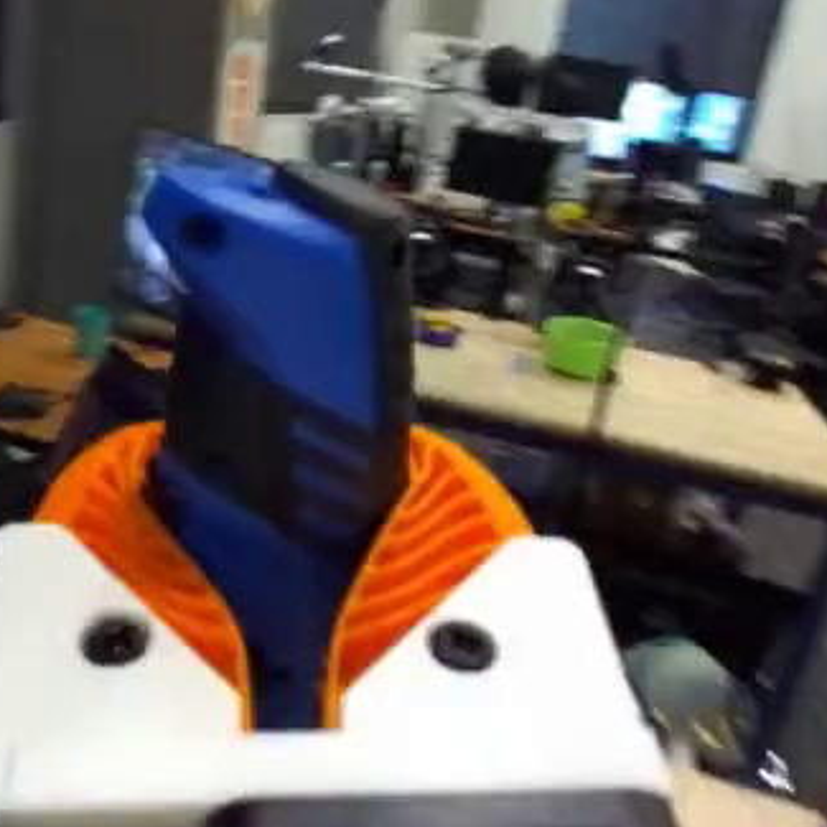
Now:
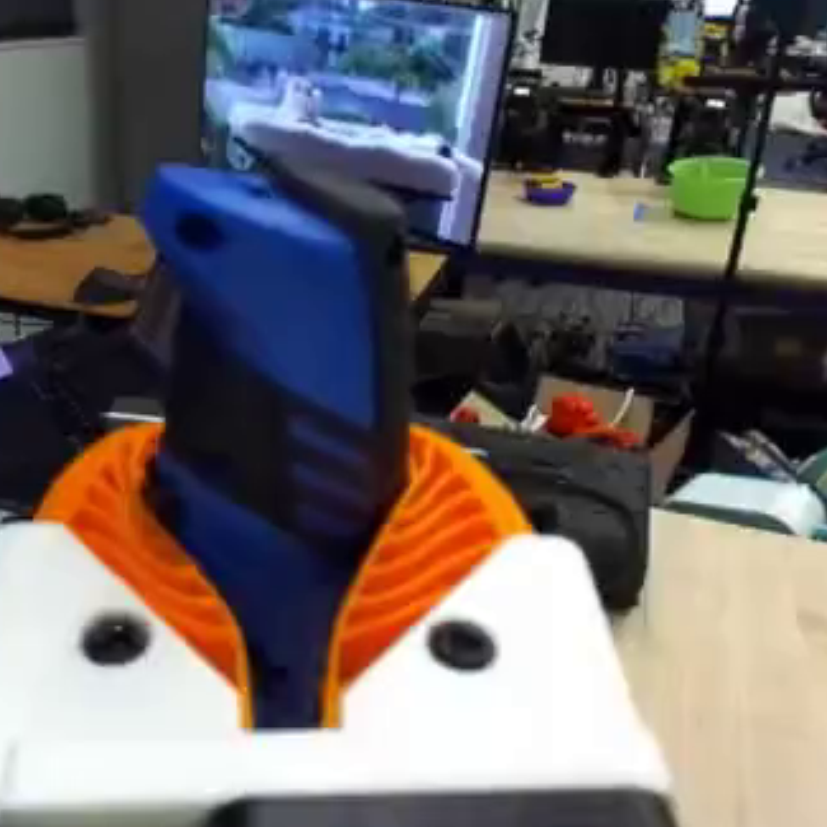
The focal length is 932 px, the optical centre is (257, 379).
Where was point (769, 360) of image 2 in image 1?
[624, 516]
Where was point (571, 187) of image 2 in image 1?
[457, 330]
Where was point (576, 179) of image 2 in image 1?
[463, 321]
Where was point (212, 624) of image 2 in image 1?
on the gripper
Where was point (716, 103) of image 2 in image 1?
[588, 269]
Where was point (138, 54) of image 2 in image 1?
[65, 148]
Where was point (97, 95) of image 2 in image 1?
[20, 179]
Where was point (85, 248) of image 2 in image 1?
out of view
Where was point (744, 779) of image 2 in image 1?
out of view
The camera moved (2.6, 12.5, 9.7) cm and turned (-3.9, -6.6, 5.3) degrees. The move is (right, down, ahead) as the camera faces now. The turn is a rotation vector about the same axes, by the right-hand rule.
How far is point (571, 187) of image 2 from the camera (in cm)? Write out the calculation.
Match in image 1: (457, 330)
Lens distortion: small
With the camera's turn undone = (457, 330) rotated by (3.9, 6.6, -5.3) degrees = (566, 239)
Parallax in y = 239 - 187 = 52 px
Pixels from centre = 239 - 379 = -140 px
Depth = (focal length × move down - pixels from centre × move ahead) / parallax = (932 × 12.5 - (-140) × 9.7) / 52 = (11650 - (-1358)) / 52 = 13008 / 52 = 250.2 cm
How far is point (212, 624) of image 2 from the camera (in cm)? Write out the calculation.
Match in image 1: it moves with the camera, so can't triangulate
Depth by eye ≈ 13.8 cm
